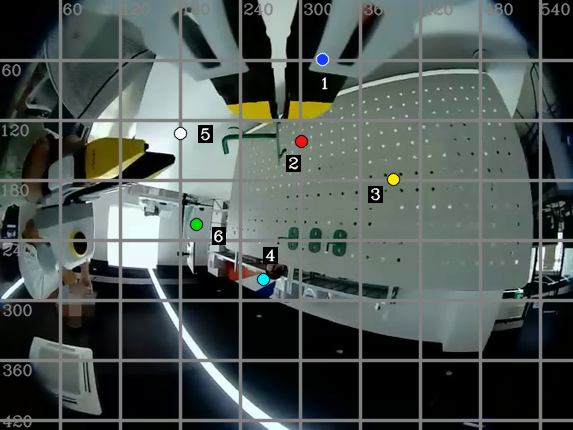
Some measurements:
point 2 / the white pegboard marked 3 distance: 22.3 cm
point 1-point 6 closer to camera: Point 1
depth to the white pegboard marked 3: 25.4 cm
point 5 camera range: 57.0 cm
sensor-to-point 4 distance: 425.4 cm
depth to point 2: 40.0 cm
